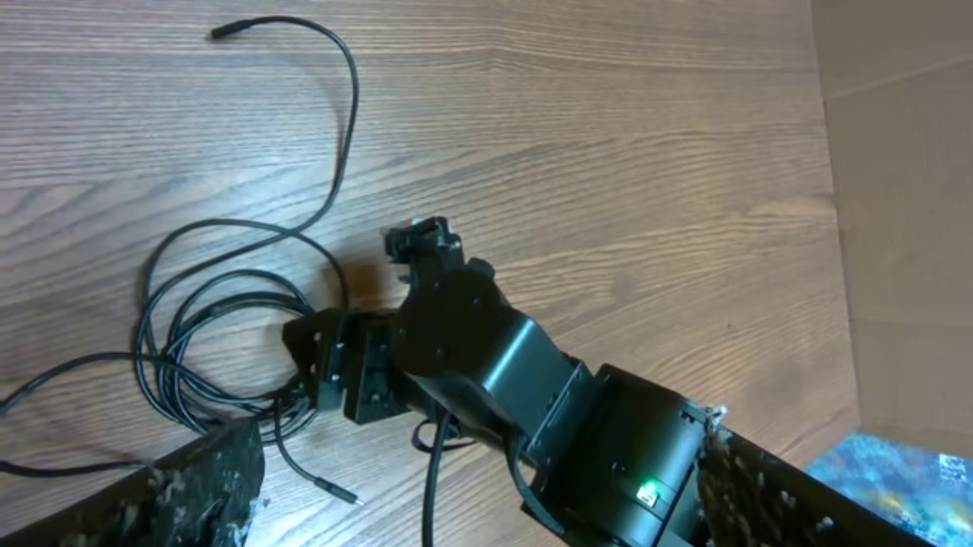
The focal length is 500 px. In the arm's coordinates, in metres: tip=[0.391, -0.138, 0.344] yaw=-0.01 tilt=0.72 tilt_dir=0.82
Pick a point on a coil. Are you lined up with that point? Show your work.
Coil: at (199, 318)
Going straight down, the gripper lands at: (264, 331)
Gap right in the image ~ -0.046 m
Gap up in the image ~ 0.011 m
Image right, in the arm's axes = (cos(yaw), sin(yaw)) = (cos(-0.01), sin(-0.01)) = (1.000, -0.010)
Image up, in the arm's axes = (-sin(yaw), cos(yaw)) = (0.010, 1.000)
Move = gap right * image right + gap up * image up = -0.046 * (1.000, -0.010) + 0.011 * (0.010, 1.000) = (-0.046, 0.011) m
Target = tip + move = (0.391, -0.138) + (-0.046, 0.011) = (0.345, -0.127) m
Distance to move = sqrt((-0.046)**2 + 0.011**2) = 0.047 m
Lined up (within 0.02 m)? 0.047 >= 0.02, so no
